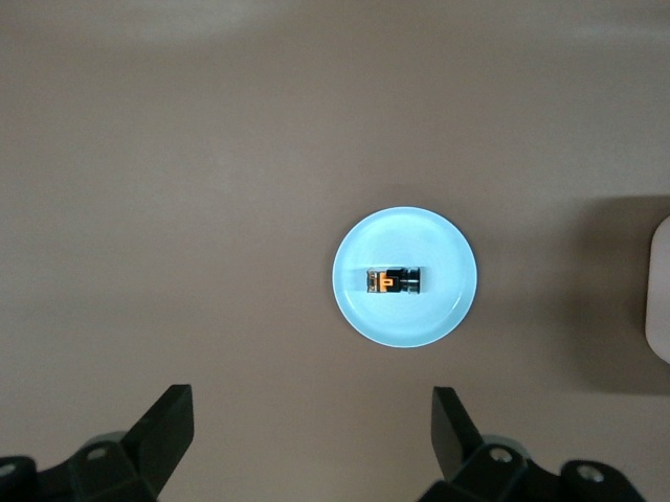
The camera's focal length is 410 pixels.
how far away is the plate seen at (361, 303) from the camera in this shot
Measure in m. A rough figure will do.

0.55 meters

Measure how far the plate seen at (361, 303) and the spot at pixel (516, 456) are from each other. Measure in m. A rough figure will do.

0.44 meters

Tell me how far it is between the switch seen at (394, 281) and the spot at pixel (440, 418). Measure in m. A rough figure will do.

0.37 meters

If I'm looking through this camera, how far away is the spot at pixel (517, 426) (m)? A rough figure will do.

0.55 meters

How far off is the switch seen at (394, 281) from whoever took this picture (m)? A rough figure will do.

0.51 meters

